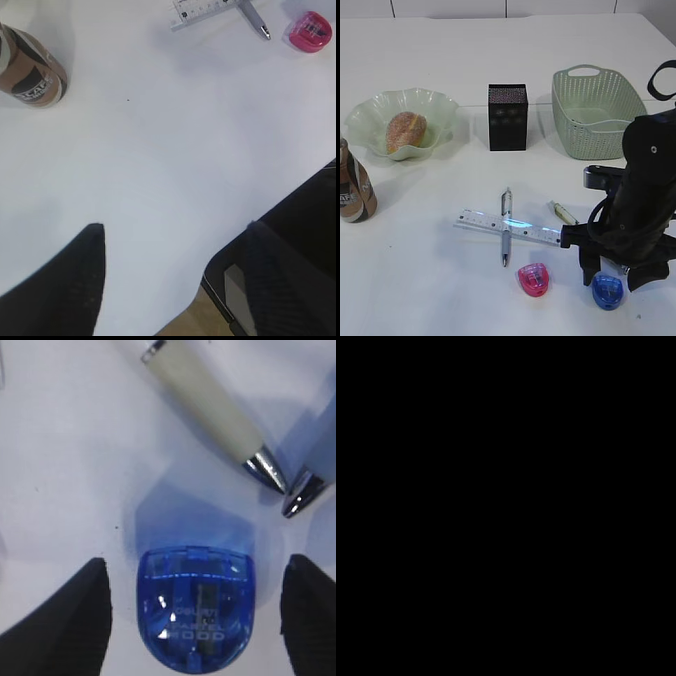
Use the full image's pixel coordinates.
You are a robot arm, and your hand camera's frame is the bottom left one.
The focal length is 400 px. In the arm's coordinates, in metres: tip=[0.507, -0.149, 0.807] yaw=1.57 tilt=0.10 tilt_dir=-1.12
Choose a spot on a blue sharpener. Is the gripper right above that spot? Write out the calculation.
Blue sharpener: at (194, 609)
Where the gripper would land: (193, 567)
Error right in the picture: about 0.001 m
Error up in the picture: about -0.011 m
Picture right, in the arm's axes = (cos(yaw), sin(yaw)) = (cos(1.57), sin(1.57)) = (0.001, 1.000)
Picture up, in the arm's axes = (-sin(yaw), cos(yaw)) = (-1.000, 0.001)
Move = error right * picture right + error up * picture up = 0.001 * (0.001, 1.000) + (-0.011) * (-1.000, 0.001) = (0.011, 0.001) m
Target = tip + move = (0.507, -0.149) + (0.011, 0.001) = (0.518, -0.148) m
Length of the move = sqrt(0.011^2 + 0.001^2) = 0.011 m
Lined up (within 0.02 m)? 0.011 < 0.02, so yes
